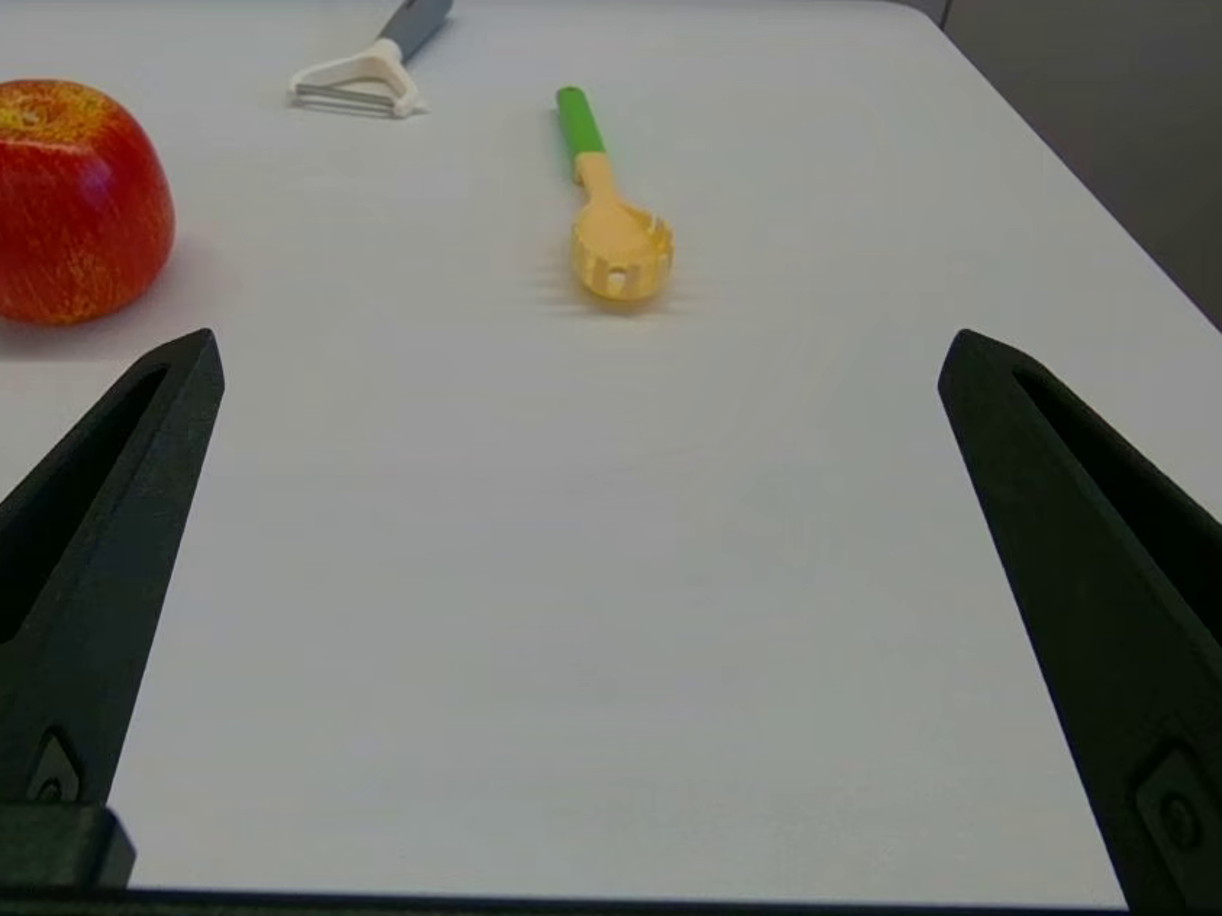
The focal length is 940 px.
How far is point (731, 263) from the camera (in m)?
0.38
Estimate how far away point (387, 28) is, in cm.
53.0
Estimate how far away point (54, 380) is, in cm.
33.4
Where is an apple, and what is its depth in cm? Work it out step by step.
Location: (42, 200)
Opposite edges: (8, 82), (77, 323)
Size in the image = sqrt((77 - 8)^2 + (323 - 82)^2) = 251 px
Actual size ≈ 8.6 cm
Distance = focal length * actual size / size in the image = 940 * 8.6 / 251 = 32.2 cm
